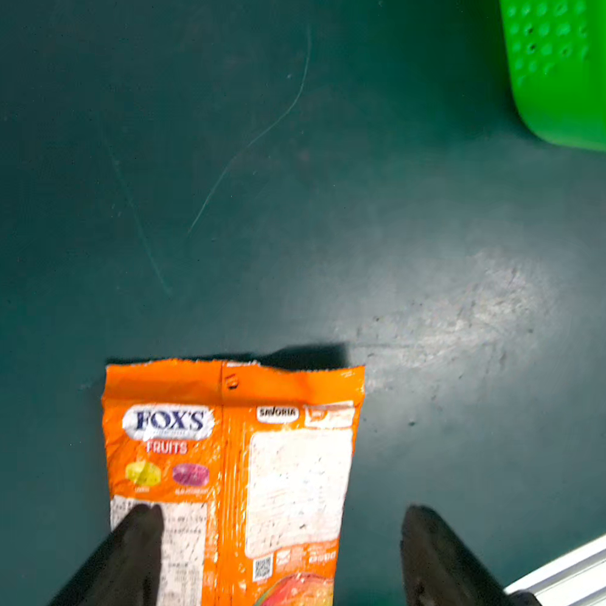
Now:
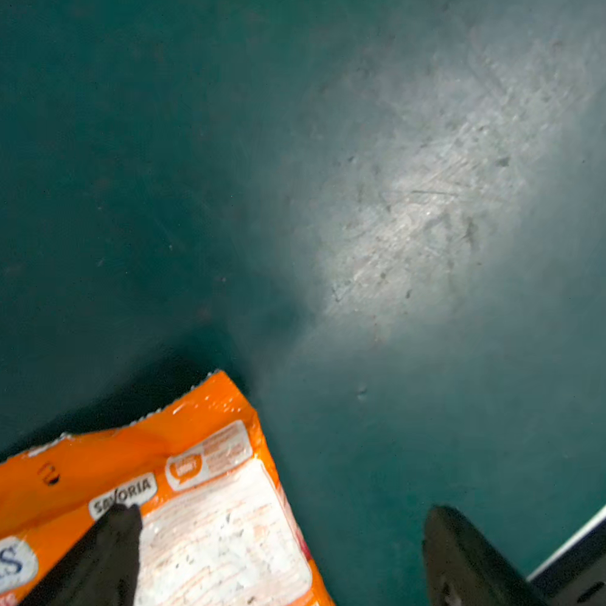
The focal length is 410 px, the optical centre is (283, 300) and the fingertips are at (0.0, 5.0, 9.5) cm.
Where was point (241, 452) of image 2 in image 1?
[347, 420]
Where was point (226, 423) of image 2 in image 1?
[346, 399]
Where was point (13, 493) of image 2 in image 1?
[203, 383]
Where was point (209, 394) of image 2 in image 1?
[350, 375]
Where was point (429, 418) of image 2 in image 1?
[440, 460]
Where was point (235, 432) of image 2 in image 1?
[348, 407]
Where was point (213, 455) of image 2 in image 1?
[333, 414]
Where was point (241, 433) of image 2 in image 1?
[351, 409]
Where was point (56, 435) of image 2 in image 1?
[248, 360]
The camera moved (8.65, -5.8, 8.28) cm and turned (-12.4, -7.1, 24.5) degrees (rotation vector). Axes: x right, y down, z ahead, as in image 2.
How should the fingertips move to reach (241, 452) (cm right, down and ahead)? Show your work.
In image 1: (347, 420)
Lens distortion: small
With the camera's turn undone = (347, 420) rotated by (12.4, 7.1, -24.5) degrees = (422, 285)
Disparity in x = 422 - 241 = 181 px
Pixels from centre = 422 - 283 = 139 px
Depth = (focal length * move right - pixels from centre * move ahead) / disparity = (410 * 8.65 - 139 * 8.28) / 181 = (3546.5 - 1150.92) / 181 = 2395.58 / 181 = 13.2 cm
Right of the camera ~ -1.4 cm
Down from the camera ~ 4.6 cm
From the fingertips = (right, down, depth) - fingertips = (-1.4, 4.6, 13.2) - (0.0, 5.0, 9.5) = (-1.4, -0.4, 3.7) cm
Between the fingers? no
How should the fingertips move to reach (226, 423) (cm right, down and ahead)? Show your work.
In image 1: (346, 399)
Lens distortion: small
With the camera's turn undone = (346, 399) rotated by (12.4, 7.1, -24.5) degrees = (414, 267)
Disparity in x = 414 - 226 = 188 px
Pixels from centre = 414 - 283 = 131 px
Depth = (focal length * move right - pixels from centre * move ahead) / disparity = (410 * 8.65 - 131 * 8.28) / 188 = (3546.5 - 1084.68) / 188 = 2461.82 / 188 = 13.1 cm
Right of the camera ~ -1.8 cm
Down from the camera ~ 3.7 cm
From the fingertips = (right, down, depth) - fingertips = (-1.8, 3.7, 13.1) - (0.0, 5.0, 9.5) = (-1.8, -1.3, 3.6) cm
Between the fingers? no
